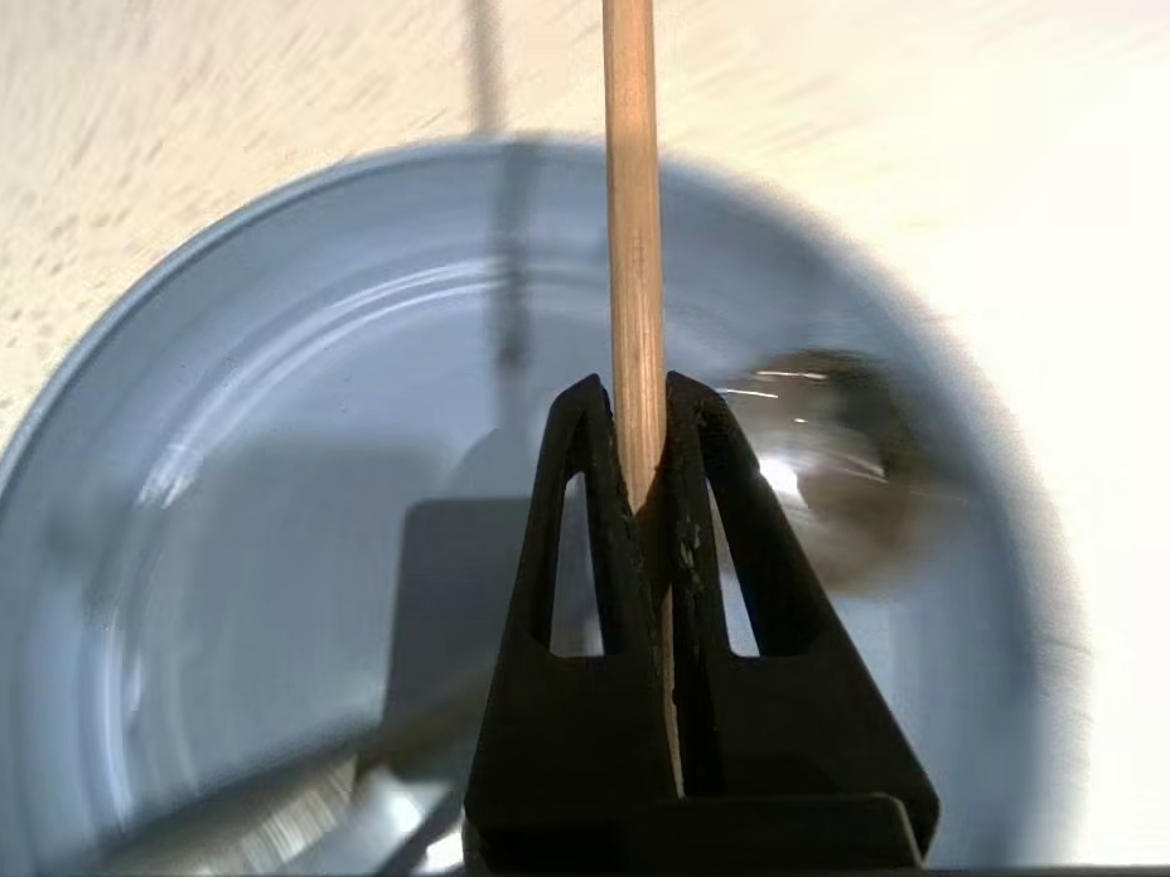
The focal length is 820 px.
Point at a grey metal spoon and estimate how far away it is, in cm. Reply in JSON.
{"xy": [831, 469], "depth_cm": 16.6}
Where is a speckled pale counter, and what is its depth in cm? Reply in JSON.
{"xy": [13, 136], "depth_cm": 19.4}
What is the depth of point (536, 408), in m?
0.178
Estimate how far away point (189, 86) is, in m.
0.197
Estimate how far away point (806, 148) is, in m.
0.199
